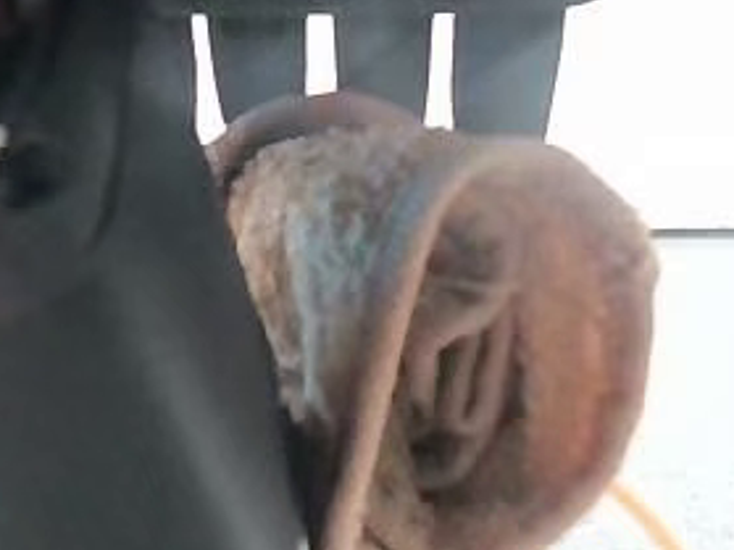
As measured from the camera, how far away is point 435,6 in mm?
75

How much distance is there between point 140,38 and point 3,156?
13 mm

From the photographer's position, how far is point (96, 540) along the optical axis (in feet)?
0.222

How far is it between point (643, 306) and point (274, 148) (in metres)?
0.048

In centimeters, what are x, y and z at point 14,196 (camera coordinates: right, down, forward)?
(-2.3, -0.5, 4.9)

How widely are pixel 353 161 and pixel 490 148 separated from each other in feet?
0.048

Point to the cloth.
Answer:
(480,343)

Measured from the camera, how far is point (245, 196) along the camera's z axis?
9.5 centimetres

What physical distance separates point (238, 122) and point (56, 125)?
0.061 m

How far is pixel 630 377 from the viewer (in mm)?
94

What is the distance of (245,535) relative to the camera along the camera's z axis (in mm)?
73

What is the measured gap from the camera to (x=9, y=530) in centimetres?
6.6

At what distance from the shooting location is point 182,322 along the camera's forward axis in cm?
6.0

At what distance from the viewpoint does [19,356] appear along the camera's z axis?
55mm

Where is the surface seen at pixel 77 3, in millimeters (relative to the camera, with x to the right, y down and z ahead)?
(-19, -18, 50)
